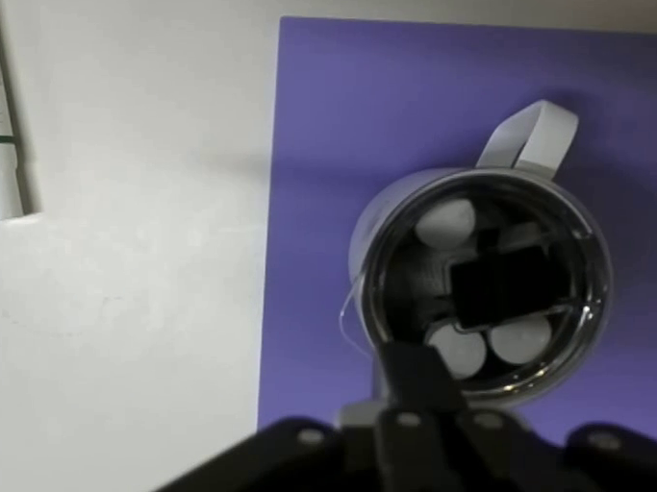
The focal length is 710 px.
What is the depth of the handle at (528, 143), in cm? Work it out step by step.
Real size ≈ 2.7 cm
Edges: (516, 168), (550, 101)
Size in the image = √((550 - 516)² + (168 - 101)²) = 75 px
Depth = focal length × real size / size in the image = 710 × 2.7 / 75 = 25.6 cm
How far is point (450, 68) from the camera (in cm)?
32.2
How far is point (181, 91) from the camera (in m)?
0.330
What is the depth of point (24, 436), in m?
0.371
